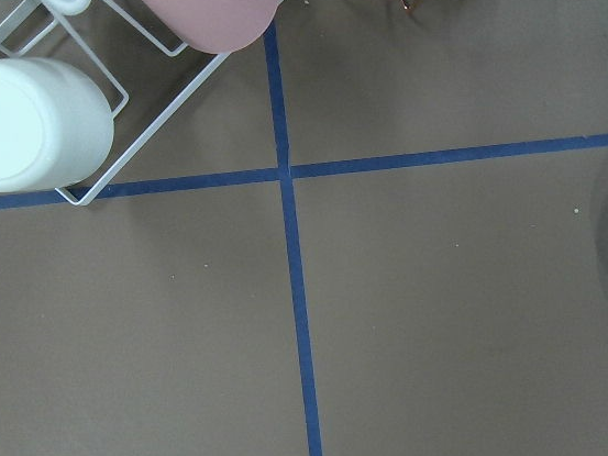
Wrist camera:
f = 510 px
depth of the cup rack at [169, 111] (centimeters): 37.9
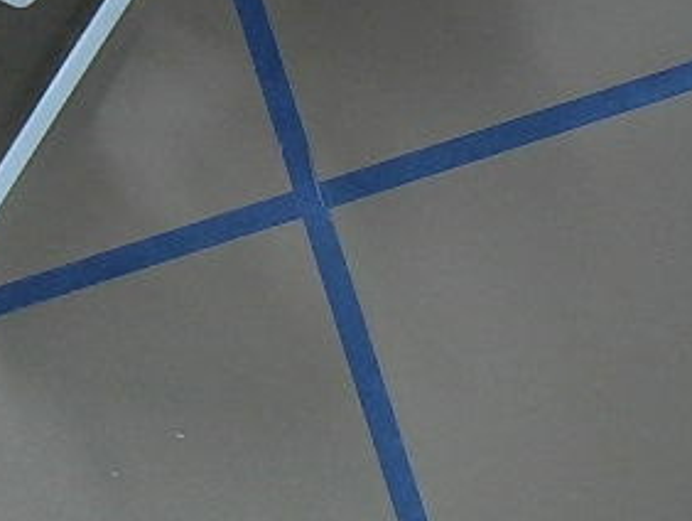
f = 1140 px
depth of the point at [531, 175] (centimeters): 39.1
